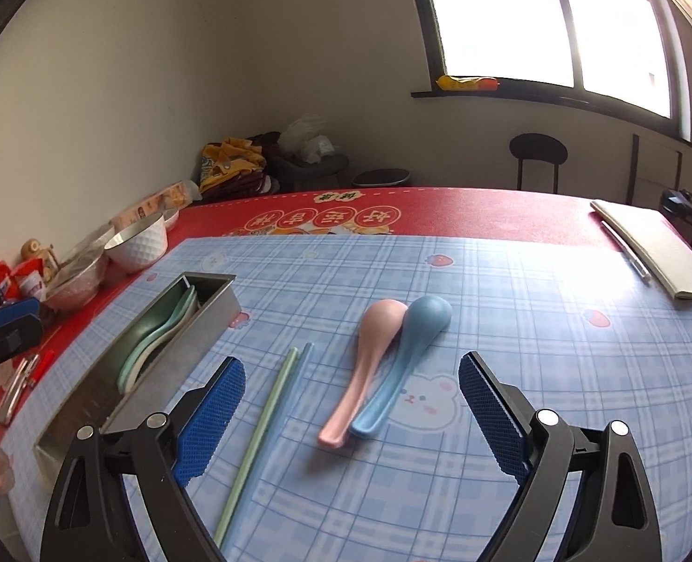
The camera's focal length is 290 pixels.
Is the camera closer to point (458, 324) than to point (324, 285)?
yes

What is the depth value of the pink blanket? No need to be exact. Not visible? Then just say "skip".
skip

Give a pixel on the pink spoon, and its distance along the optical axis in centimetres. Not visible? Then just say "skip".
(363, 371), 19 centimetres

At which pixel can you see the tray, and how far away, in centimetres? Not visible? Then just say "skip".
(135, 371), 21 centimetres

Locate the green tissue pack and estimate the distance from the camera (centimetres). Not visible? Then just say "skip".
skip

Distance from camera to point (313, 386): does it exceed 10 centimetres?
yes

